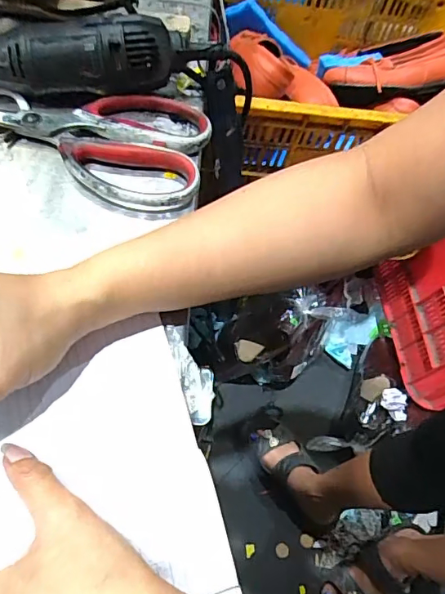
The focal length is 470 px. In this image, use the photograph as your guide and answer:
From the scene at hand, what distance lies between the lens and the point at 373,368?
1.070m

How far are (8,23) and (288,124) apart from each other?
1.099 feet

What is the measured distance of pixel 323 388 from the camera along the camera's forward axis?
3.620ft

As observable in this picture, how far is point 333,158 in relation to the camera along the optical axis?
0.935ft

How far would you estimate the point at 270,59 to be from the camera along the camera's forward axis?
601mm

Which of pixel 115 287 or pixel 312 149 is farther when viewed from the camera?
pixel 312 149

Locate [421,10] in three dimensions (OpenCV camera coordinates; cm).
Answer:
(35.3, -50.9, 87.5)

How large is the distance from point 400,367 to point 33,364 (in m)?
0.987

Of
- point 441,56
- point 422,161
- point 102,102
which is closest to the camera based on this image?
point 422,161

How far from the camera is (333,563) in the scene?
0.892 m

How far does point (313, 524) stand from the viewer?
3.022 ft

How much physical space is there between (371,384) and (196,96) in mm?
822

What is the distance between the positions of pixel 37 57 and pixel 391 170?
25.7 cm

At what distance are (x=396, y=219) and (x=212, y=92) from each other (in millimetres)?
212

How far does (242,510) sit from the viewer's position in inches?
36.11

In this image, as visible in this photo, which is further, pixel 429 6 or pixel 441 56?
pixel 429 6

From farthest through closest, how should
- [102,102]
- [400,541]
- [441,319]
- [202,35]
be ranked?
[441,319], [400,541], [202,35], [102,102]

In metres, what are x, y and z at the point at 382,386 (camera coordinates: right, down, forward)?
(0.351, 0.198, 1.038)

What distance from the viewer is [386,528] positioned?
942 mm

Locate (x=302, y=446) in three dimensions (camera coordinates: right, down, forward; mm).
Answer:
(166, 314, 968)

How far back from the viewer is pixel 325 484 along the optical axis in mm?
824

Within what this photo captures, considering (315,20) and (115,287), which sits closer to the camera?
(115,287)

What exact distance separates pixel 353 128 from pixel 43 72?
1.356 ft
